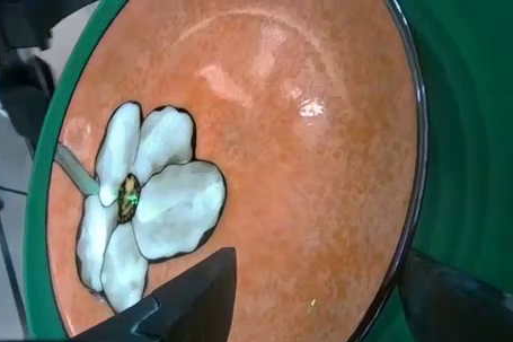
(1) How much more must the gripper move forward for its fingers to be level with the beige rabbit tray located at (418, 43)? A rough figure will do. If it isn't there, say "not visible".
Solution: not visible
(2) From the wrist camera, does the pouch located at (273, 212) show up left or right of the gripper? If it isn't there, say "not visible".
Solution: not visible
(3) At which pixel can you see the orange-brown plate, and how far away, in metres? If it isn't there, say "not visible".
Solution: (275, 169), 0.16 m
